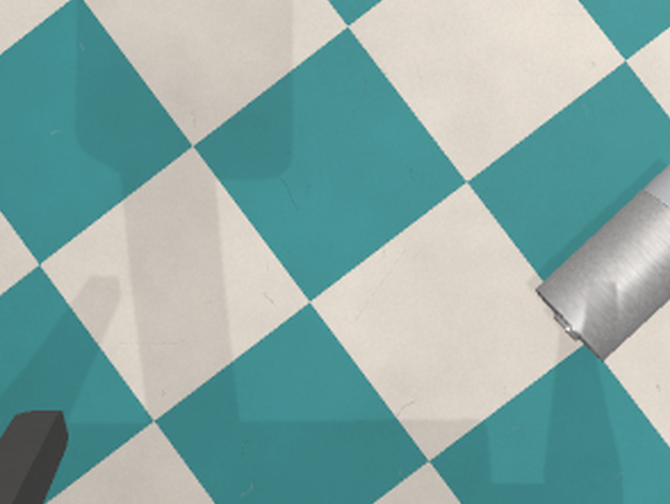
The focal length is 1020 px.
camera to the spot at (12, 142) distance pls That's 0.30 meters.
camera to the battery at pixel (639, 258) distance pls That's 0.25 meters.
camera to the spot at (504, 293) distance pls That's 0.28 meters.
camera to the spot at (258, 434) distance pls That's 0.29 meters.
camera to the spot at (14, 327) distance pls That's 0.30 meters.
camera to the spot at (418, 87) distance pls That's 0.29 meters.
